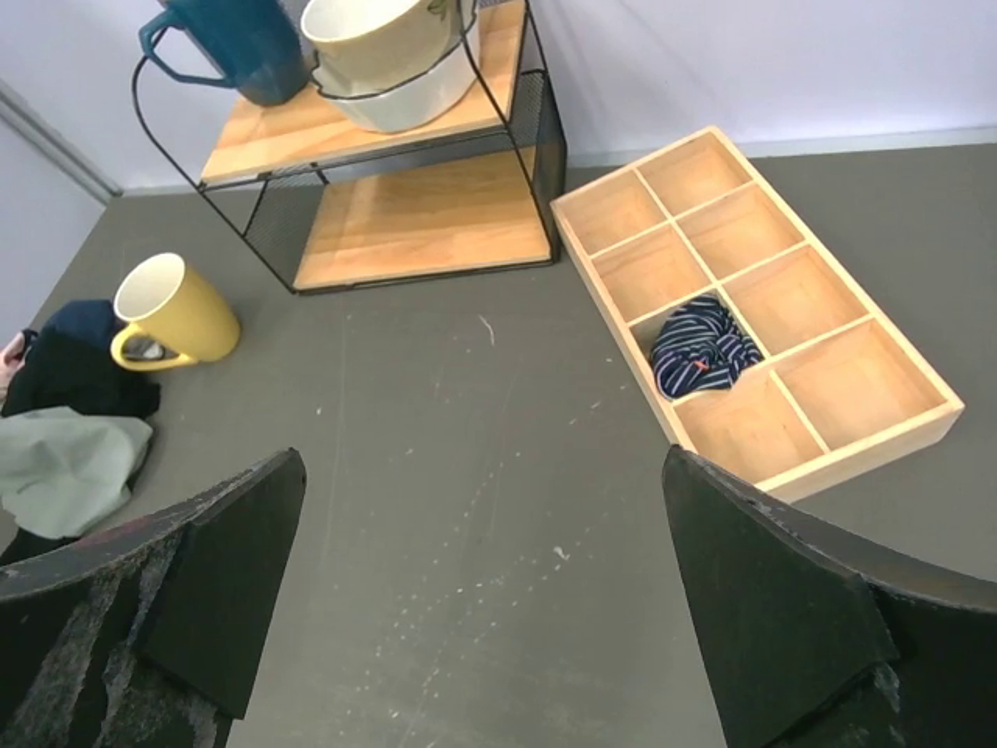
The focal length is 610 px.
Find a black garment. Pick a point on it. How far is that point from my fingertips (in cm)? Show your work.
Where the fingertips would meet: at (483, 462), depth ≈ 14.9 cm
Black garment: at (67, 373), depth ≈ 61.4 cm
Ahead = object depth - fingertip depth = 61.4 - 14.9 = 46.5 cm
Right of the fingertips ≈ -43.5 cm
Down from the fingertips ≈ -2.6 cm
Distance = √(ahead² + right² + down²) = √(46.5² + (-43.5)² + (-2.6)²) = 63.7 cm
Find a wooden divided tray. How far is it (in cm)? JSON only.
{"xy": [843, 398], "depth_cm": 43.0}
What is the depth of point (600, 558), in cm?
43.8
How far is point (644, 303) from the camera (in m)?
0.52
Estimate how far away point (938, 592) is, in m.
0.07
